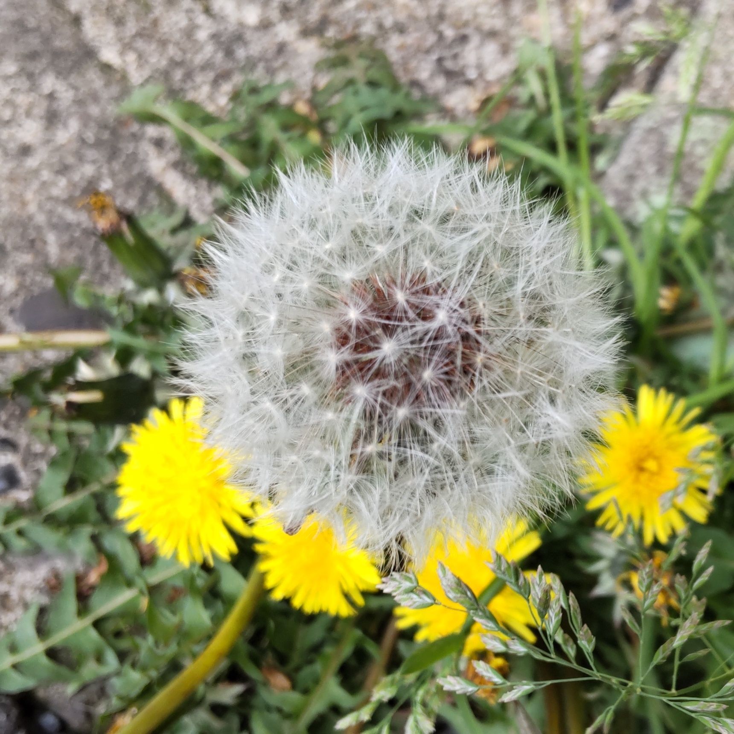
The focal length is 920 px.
The camera is separated from the dandelion seed @ (402, 347) by 0.095 m.
The estimated width of the brown seed center is 0.016 m.
The dandelion seed @ (402, 347) measures 0.046 m across.
